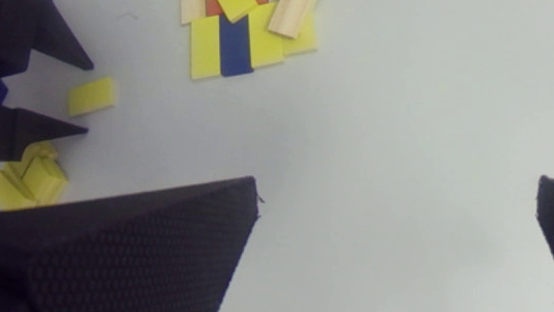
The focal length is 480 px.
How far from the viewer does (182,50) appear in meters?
0.32

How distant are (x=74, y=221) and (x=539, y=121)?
24.8cm

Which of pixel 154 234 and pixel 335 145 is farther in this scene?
pixel 335 145

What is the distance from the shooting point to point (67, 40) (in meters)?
0.30

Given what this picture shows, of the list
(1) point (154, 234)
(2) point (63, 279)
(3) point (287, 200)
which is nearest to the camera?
(2) point (63, 279)

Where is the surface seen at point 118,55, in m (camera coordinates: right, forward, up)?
(-0.119, 0.332, 0.068)

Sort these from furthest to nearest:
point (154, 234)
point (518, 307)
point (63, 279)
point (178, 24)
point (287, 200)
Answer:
point (178, 24)
point (287, 200)
point (518, 307)
point (154, 234)
point (63, 279)

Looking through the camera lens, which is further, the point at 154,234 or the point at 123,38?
the point at 123,38

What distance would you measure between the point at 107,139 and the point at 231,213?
9.60 inches

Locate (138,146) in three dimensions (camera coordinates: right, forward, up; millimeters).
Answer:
(-95, 315, 3)

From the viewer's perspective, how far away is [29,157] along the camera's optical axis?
1.042 ft

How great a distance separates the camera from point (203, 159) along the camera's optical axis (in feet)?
0.98

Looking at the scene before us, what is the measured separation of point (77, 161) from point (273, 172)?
154mm

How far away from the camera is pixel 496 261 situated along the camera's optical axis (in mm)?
238

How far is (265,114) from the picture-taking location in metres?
0.29

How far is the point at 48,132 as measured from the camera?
28.4 cm

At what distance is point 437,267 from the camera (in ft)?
0.81

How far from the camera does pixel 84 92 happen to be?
33.5 cm

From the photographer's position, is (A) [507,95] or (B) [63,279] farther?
(A) [507,95]

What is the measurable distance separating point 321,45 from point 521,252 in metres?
0.17

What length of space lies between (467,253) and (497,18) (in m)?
0.14

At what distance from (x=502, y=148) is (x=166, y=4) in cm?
24.6

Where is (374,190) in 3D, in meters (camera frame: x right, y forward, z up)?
(0.054, 0.264, -0.020)
